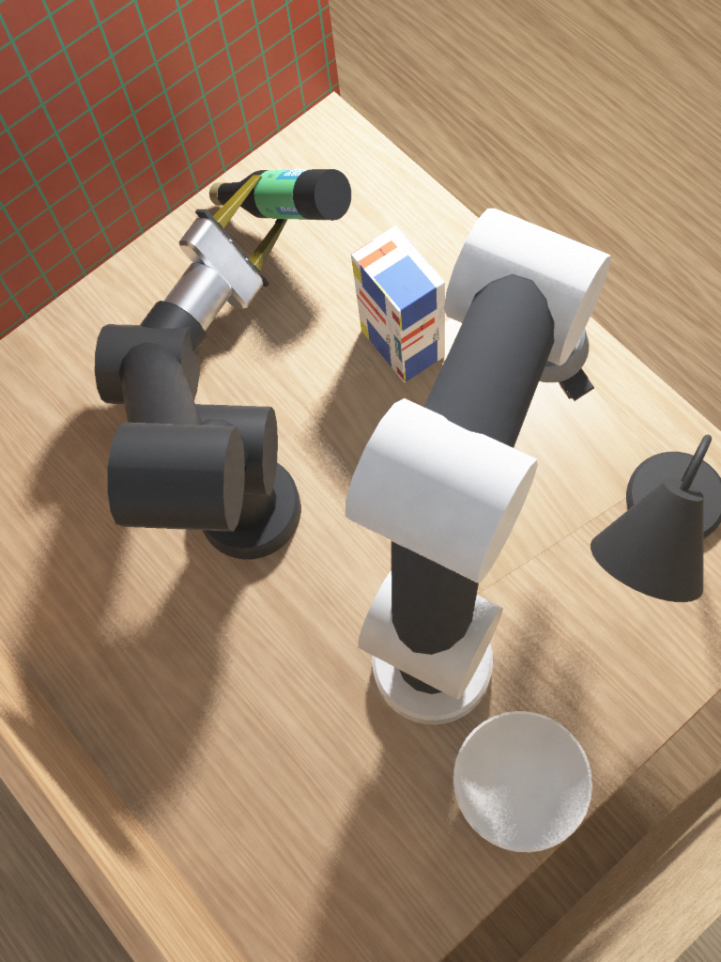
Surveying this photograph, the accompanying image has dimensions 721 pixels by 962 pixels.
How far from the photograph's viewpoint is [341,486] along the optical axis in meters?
1.40

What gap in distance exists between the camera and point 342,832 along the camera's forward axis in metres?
1.25

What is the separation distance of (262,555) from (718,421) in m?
1.12

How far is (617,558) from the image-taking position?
1105mm

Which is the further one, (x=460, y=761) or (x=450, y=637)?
(x=460, y=761)

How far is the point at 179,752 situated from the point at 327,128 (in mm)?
871

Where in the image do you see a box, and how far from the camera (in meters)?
(400,303), 1.287 meters

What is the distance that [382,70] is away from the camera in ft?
8.23

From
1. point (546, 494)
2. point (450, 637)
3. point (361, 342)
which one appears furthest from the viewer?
point (361, 342)

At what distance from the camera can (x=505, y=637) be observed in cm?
131.7

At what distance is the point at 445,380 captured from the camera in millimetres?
901

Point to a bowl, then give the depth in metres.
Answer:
(522, 782), 1.252 metres

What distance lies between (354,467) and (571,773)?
1.447 feet

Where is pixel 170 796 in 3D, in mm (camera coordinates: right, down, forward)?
(-211, 350, 1276)

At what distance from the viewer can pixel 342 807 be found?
125.9 cm

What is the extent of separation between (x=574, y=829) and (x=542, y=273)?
0.58 meters

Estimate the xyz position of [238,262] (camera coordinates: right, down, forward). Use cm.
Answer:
(-15.0, -27.0, 142.2)

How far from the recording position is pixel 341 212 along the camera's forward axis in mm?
1392

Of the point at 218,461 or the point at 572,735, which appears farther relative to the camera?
the point at 572,735
